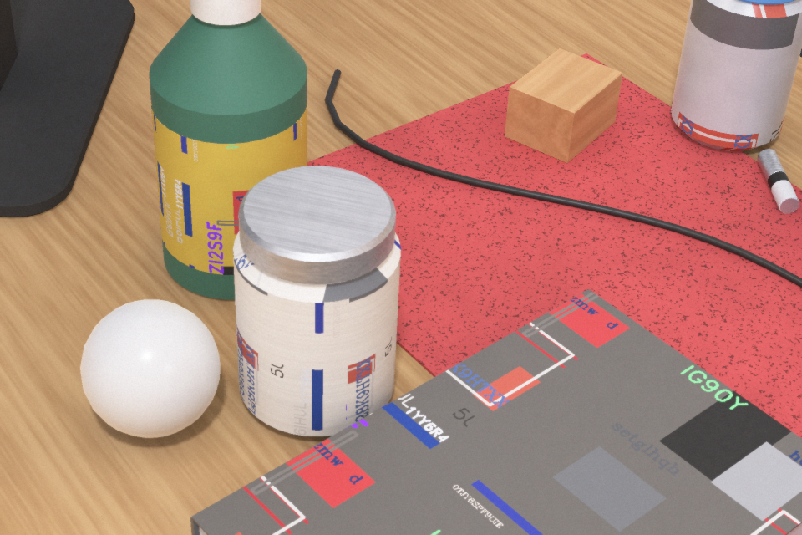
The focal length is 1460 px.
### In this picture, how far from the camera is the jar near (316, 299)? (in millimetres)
560 millimetres

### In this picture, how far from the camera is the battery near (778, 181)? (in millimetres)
752 millimetres

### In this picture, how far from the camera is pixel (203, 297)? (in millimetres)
681 millimetres

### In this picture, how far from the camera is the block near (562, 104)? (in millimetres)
758 millimetres

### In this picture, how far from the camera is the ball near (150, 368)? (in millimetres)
573 millimetres

